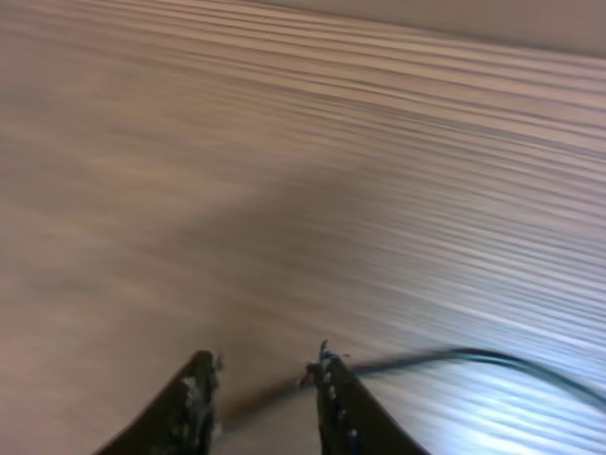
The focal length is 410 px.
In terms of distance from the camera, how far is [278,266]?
19.7cm

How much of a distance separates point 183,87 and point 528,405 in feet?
0.75

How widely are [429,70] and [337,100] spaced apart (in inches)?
1.90

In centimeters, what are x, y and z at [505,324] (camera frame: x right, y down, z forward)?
(8.3, 4.0, 17.5)

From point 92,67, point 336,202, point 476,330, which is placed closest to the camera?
point 476,330

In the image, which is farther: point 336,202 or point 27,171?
point 27,171

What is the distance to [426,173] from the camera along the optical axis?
19.8cm

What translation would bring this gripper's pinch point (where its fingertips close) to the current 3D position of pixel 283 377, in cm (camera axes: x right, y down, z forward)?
(-0.1, 3.3, 8.7)

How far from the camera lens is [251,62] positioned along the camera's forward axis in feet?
0.76

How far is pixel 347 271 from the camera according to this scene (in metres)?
0.19

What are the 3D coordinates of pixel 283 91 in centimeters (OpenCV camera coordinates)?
(-1.1, -7.4, 22.2)

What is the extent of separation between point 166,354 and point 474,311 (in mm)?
141

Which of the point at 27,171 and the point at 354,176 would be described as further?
the point at 27,171

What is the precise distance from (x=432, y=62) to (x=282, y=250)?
12.2 cm

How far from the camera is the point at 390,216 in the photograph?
0.640 ft

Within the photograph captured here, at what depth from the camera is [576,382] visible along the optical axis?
0.17m

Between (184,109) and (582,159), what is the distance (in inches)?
7.80

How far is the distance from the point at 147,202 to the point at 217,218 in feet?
0.14

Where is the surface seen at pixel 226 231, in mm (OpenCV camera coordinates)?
(-39, 2, 205)

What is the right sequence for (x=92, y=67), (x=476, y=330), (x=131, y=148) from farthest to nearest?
1. (x=92, y=67)
2. (x=131, y=148)
3. (x=476, y=330)

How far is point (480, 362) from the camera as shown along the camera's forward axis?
17.3 cm

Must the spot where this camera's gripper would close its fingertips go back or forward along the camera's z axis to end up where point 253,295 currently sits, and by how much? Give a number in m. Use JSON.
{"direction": "forward", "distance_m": 0.100}

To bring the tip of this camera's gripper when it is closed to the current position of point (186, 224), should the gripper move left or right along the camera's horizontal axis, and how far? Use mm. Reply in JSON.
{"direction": "left", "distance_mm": 53}

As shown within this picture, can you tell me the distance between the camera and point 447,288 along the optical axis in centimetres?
18.3

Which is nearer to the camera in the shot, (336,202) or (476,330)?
(476,330)

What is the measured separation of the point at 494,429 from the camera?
0.543 ft

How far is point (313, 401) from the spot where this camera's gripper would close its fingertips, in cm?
9.3
